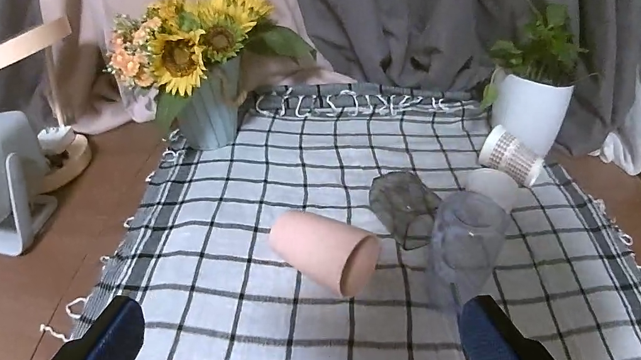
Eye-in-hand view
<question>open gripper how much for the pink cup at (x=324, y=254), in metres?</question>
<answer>0.07 m, roughly.</answer>
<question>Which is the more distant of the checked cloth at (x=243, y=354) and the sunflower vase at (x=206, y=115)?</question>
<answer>The sunflower vase.</answer>
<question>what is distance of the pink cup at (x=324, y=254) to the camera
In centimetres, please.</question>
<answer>38 cm from the camera.</answer>
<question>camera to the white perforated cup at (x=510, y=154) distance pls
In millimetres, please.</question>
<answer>About 525 mm.</answer>
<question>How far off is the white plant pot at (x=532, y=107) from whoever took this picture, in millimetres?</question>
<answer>Approximately 515 mm.</answer>
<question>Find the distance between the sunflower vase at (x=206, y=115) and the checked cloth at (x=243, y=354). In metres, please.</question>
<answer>About 0.41 m apart.</answer>
